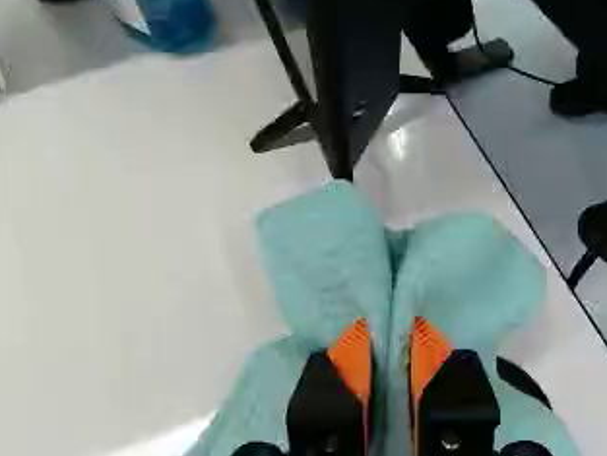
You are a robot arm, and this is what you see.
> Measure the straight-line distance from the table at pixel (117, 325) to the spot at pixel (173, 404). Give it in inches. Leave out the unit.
2.5
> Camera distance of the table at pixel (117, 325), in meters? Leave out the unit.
0.309
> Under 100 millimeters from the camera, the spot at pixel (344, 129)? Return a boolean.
False
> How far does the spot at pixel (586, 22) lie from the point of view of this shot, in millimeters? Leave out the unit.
351
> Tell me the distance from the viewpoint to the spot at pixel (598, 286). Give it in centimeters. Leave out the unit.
102.8
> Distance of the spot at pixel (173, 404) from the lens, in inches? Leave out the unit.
11.0
